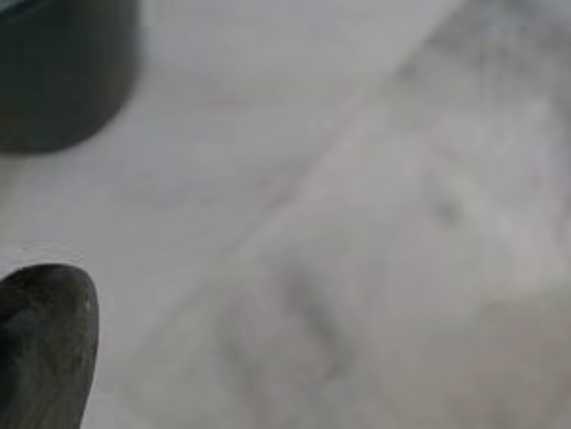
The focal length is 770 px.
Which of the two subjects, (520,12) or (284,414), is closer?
(284,414)

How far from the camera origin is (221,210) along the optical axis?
769 millimetres

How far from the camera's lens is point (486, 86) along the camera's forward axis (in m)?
0.827

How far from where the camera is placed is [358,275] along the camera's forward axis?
2.493ft

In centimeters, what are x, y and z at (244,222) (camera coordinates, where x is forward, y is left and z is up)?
(76.7, 4.2, -0.8)

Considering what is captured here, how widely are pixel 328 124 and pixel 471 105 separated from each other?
0.150 metres

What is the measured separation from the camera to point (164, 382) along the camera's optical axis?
719 millimetres

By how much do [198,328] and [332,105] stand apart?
268mm

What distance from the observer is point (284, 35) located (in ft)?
2.729

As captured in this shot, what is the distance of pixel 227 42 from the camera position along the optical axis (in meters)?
0.827

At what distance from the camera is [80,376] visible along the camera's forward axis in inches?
3.81

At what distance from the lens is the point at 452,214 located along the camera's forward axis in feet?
2.572

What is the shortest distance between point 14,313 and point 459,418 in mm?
704

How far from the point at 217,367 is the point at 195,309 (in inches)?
2.31

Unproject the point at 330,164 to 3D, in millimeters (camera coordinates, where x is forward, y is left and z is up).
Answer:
(790, -43, 50)

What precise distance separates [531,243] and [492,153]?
0.324ft

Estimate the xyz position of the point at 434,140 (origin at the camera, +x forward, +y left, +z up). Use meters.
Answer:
(0.805, -0.150, 0.075)

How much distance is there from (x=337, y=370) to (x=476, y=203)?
220 mm

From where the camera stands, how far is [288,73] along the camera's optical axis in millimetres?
819
